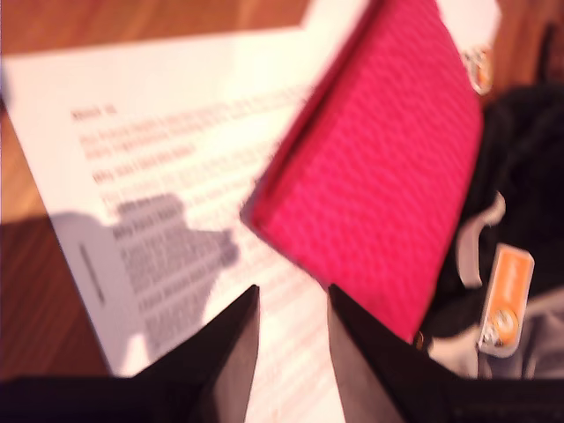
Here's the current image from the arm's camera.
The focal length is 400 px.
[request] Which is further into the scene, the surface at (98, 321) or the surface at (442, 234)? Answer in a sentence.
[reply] Between the surface at (98, 321) and the surface at (442, 234), the more distant from the lens is the surface at (442, 234).
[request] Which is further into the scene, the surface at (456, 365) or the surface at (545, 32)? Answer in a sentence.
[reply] Between the surface at (456, 365) and the surface at (545, 32), the more distant from the lens is the surface at (545, 32).
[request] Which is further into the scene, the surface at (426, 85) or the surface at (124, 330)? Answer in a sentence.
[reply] Between the surface at (426, 85) and the surface at (124, 330), the more distant from the lens is the surface at (426, 85).
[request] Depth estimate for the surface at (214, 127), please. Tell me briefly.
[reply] The surface at (214, 127) is at a depth of 17.0 cm.
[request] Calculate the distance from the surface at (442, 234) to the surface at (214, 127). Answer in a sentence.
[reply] The estimated distance from the surface at (214, 127) to the surface at (442, 234) is 15.5 cm.
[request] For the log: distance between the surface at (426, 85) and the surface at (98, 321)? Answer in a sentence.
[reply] From the surface at (426, 85) to the surface at (98, 321) it is 21.3 cm.
